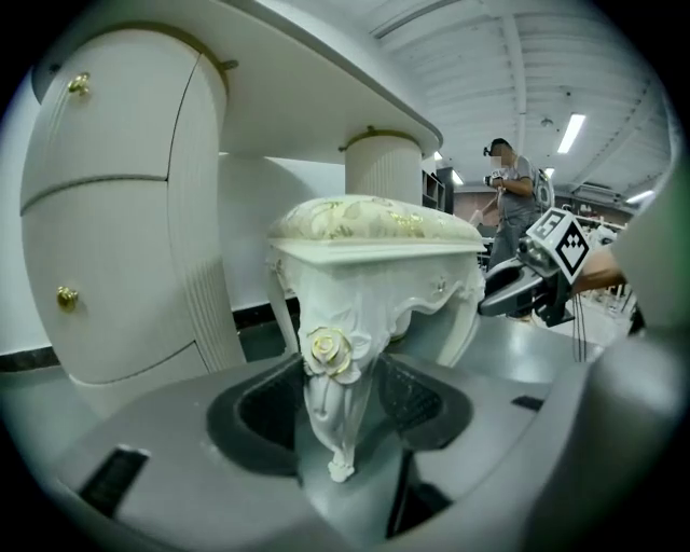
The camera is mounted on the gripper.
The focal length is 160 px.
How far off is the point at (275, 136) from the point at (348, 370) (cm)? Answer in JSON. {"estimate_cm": 64.0}
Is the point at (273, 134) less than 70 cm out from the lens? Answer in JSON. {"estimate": true}
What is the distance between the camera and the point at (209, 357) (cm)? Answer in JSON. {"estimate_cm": 20.7}
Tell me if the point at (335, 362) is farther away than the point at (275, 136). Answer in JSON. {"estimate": false}
